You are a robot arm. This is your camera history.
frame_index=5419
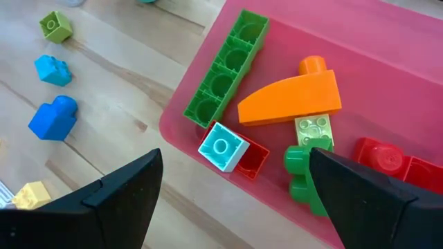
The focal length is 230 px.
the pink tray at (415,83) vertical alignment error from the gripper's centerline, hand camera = up by 1.6 cm
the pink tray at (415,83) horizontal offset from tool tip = right by 18.3 cm
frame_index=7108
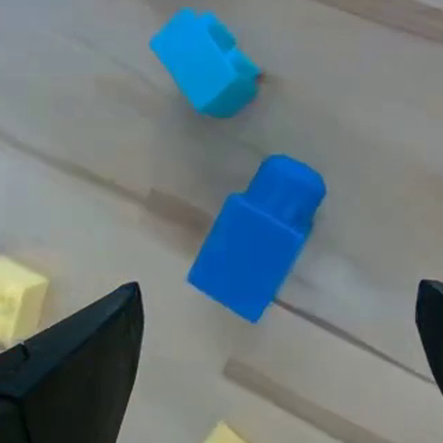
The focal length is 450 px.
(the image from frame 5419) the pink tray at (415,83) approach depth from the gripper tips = 12.5 cm
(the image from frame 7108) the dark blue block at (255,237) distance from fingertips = 5.5 cm
